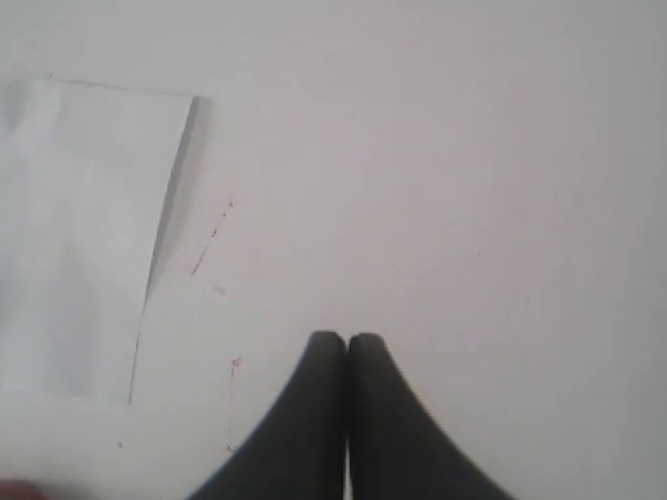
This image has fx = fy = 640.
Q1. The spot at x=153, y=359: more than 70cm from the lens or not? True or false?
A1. False.

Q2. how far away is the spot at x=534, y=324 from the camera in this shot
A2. 29.4cm.

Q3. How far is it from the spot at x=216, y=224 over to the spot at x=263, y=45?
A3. 9.4cm.

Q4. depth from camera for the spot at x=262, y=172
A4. 30.3cm.

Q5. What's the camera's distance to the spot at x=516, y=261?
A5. 29.9cm.

